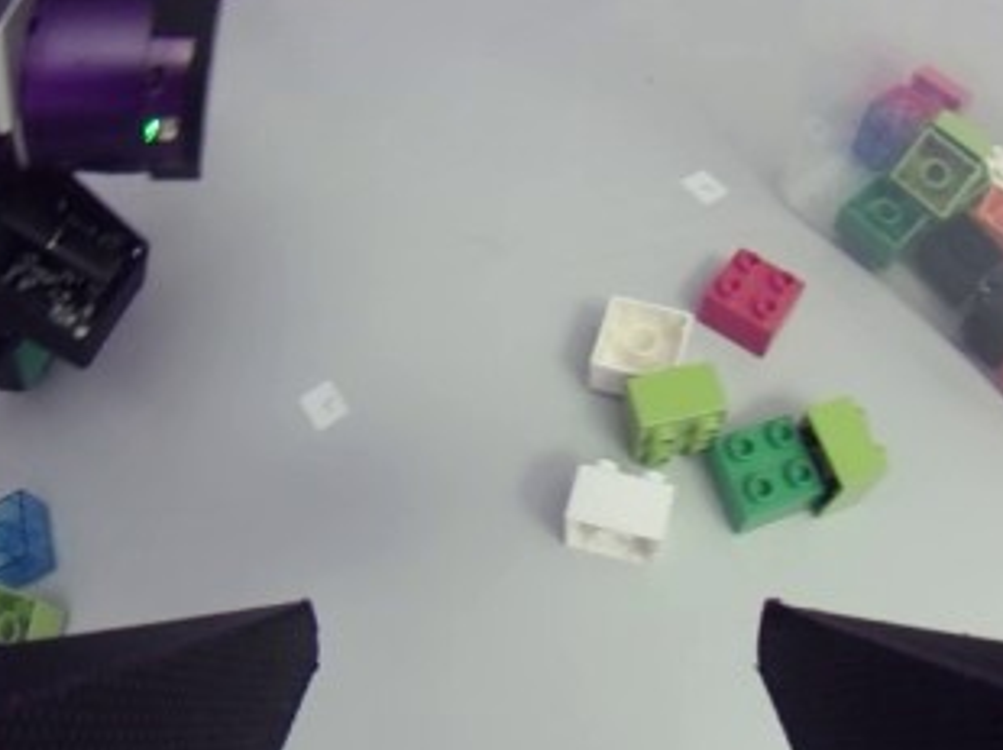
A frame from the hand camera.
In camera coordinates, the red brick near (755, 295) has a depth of 278mm.
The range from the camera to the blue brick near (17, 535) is 241mm.
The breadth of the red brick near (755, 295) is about 33mm.
